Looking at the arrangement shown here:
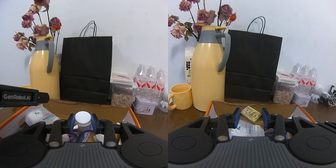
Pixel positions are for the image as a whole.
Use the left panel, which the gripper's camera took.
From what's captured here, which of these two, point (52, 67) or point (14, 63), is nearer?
point (52, 67)

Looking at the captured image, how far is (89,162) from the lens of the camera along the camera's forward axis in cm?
3.7

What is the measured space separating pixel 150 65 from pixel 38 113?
1.851ft

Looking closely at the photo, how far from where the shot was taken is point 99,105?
30.6cm

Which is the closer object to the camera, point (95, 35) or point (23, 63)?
point (95, 35)

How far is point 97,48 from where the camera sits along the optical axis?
411 millimetres

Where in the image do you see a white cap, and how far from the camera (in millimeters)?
(82,118), 122 millimeters

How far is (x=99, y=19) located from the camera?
0.466 metres

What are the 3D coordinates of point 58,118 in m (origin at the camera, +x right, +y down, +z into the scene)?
(-0.061, 0.082, 0.214)

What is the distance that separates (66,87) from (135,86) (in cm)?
33.8

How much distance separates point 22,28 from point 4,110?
74.7 cm

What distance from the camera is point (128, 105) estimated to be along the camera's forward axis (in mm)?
397

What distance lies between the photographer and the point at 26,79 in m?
0.744

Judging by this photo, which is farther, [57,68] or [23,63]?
[23,63]

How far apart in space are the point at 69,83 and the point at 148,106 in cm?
40.6

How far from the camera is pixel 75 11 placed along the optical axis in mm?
491

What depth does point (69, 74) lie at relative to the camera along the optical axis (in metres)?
0.484

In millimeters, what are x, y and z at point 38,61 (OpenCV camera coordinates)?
(-182, -94, 352)
